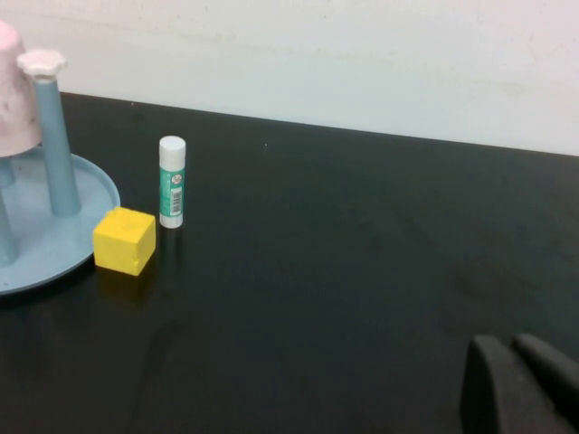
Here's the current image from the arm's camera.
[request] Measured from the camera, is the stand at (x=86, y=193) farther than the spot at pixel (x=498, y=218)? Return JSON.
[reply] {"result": false}
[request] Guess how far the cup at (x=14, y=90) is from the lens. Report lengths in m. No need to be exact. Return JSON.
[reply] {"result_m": 0.33}
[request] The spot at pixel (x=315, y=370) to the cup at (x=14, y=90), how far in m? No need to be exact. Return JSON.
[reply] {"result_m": 0.25}
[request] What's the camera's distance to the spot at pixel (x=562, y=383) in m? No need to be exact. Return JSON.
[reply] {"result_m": 0.09}
